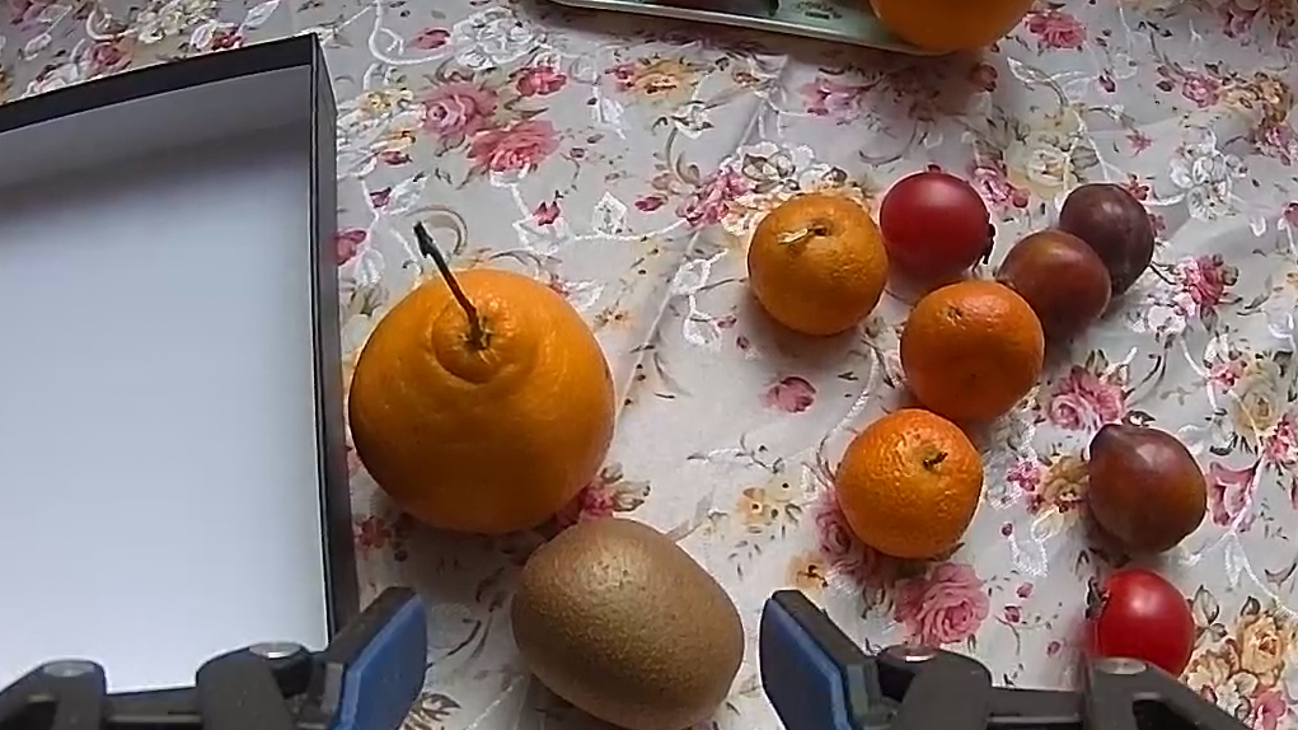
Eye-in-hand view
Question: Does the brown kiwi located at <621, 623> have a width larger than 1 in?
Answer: yes

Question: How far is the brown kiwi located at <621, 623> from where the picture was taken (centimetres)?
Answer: 20.2 cm

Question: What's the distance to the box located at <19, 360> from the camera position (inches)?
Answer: 10.8 in

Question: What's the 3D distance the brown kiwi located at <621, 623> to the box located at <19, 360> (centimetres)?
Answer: 22.0 cm

